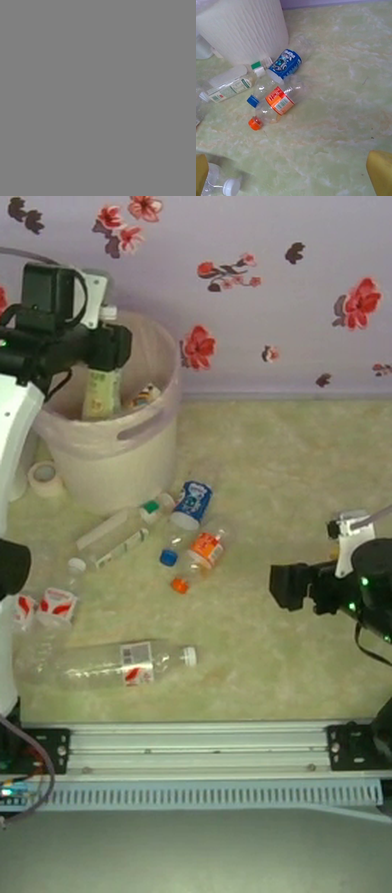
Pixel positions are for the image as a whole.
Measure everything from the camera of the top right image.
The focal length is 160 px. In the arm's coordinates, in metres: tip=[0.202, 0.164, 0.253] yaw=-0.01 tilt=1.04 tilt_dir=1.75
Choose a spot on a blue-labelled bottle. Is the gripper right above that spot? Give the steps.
Blue-labelled bottle: pixel (285, 64)
Where the gripper would land: (328, 187)
Offset right in the picture ≈ -0.055 m
Offset up in the picture ≈ 0.270 m
Picture right, in the arm's axes = (cos(yaw), sin(yaw)) = (cos(-0.01), sin(-0.01)) = (1.000, -0.010)
Picture up, in the arm's axes = (-sin(yaw), cos(yaw)) = (0.010, 1.000)
Move = offset right × picture right + offset up × picture up = -0.055 × (1.000, -0.010) + 0.270 × (0.010, 1.000) = (-0.052, 0.271) m
Goal = tip + move = (0.202, 0.164) + (-0.052, 0.271) = (0.150, 0.435) m
Length of the move = √((-0.052)² + 0.271²) = 0.276 m
Lined up (within 0.02 m)? 0.276 ≥ 0.02, so no
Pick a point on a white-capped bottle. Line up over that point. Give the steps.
White-capped bottle: pixel (222, 184)
Where the gripper would land: (328, 187)
Offset right in the picture ≈ -0.205 m
Offset up in the picture ≈ 0.010 m
Picture right, in the arm's axes = (cos(yaw), sin(yaw)) = (cos(-0.01), sin(-0.01)) = (1.000, -0.010)
Picture up, in the arm's axes = (-sin(yaw), cos(yaw)) = (0.010, 1.000)
Move = offset right × picture right + offset up × picture up = -0.205 × (1.000, -0.010) + 0.010 × (0.010, 1.000) = (-0.205, 0.012) m
Goal = tip + move = (0.202, 0.164) + (-0.205, 0.012) = (-0.003, 0.176) m
Length of the move = √((-0.205)² + 0.012²) = 0.205 m
Already lined up (within 0.02 m)? 0.205 ≥ 0.02, so no
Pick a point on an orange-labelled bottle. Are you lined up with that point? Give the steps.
Orange-labelled bottle: pixel (279, 100)
Where the gripper would land: (328, 187)
Offset right in the picture ≈ -0.071 m
Offset up in the picture ≈ 0.163 m
Picture right, in the arm's axes = (cos(yaw), sin(yaw)) = (cos(-0.01), sin(-0.01)) = (1.000, -0.010)
Picture up, in the arm's axes = (-sin(yaw), cos(yaw)) = (0.010, 1.000)
Move = offset right × picture right + offset up × picture up = -0.071 × (1.000, -0.010) + 0.163 × (0.010, 1.000) = (-0.069, 0.164) m
Goal = tip + move = (0.202, 0.164) + (-0.069, 0.164) = (0.133, 0.328) m
Length of the move = √((-0.069)² + 0.164²) = 0.178 m
Lined up (within 0.02 m)? 0.178 ≥ 0.02, so no
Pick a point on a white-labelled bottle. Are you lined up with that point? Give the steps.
White-labelled bottle: pixel (231, 86)
Where the gripper would land: (328, 187)
Offset right in the picture ≈ -0.207 m
Offset up in the picture ≈ 0.242 m
Picture right, in the arm's axes = (cos(yaw), sin(yaw)) = (cos(-0.01), sin(-0.01)) = (1.000, -0.010)
Picture up, in the arm's axes = (-sin(yaw), cos(yaw)) = (0.010, 1.000)
Move = offset right × picture right + offset up × picture up = -0.207 × (1.000, -0.010) + 0.242 × (0.010, 1.000) = (-0.205, 0.244) m
Goal = tip + move = (0.202, 0.164) + (-0.205, 0.244) = (-0.003, 0.408) m
Length of the move = √((-0.205)² + 0.244²) = 0.319 m
Lined up (within 0.02 m)? 0.319 ≥ 0.02, so no
